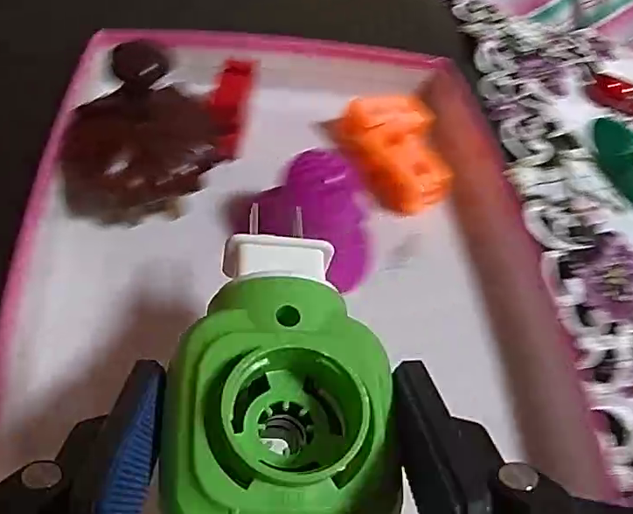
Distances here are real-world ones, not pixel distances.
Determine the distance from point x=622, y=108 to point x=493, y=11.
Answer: 0.144 m
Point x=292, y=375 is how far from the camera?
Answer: 0.105 m
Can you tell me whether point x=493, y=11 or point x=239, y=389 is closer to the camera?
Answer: point x=239, y=389
